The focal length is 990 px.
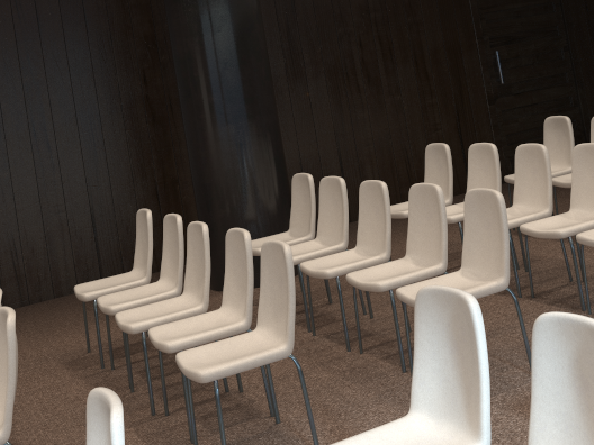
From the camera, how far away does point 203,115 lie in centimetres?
804

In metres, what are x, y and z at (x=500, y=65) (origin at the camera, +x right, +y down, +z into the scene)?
(2.29, -1.73, 10.95)

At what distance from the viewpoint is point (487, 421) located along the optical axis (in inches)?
125

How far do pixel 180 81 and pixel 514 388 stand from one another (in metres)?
4.22

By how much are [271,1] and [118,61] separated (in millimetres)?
1685

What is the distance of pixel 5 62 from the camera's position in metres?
8.95

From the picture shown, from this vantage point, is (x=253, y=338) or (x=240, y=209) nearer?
(x=253, y=338)

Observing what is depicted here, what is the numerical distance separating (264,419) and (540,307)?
6.40ft

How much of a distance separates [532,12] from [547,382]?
901 centimetres

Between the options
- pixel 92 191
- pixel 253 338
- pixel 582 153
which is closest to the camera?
pixel 253 338

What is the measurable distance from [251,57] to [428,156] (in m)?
1.65

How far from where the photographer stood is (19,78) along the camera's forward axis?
901cm

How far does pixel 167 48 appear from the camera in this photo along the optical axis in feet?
31.2

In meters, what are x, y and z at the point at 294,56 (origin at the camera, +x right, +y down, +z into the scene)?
(-0.04, -1.67, 10.04)

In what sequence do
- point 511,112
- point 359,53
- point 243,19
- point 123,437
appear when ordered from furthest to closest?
point 511,112 > point 359,53 > point 243,19 > point 123,437

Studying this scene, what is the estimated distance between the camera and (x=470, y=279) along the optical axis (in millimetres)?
5274

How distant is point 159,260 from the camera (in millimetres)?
9675

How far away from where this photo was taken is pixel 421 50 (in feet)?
34.9

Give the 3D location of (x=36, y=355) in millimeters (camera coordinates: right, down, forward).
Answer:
(-1811, 892, 7389)

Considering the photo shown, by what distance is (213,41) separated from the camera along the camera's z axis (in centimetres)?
790

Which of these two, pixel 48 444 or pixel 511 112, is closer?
pixel 48 444

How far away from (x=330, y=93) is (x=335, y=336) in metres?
4.31

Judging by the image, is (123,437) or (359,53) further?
(359,53)
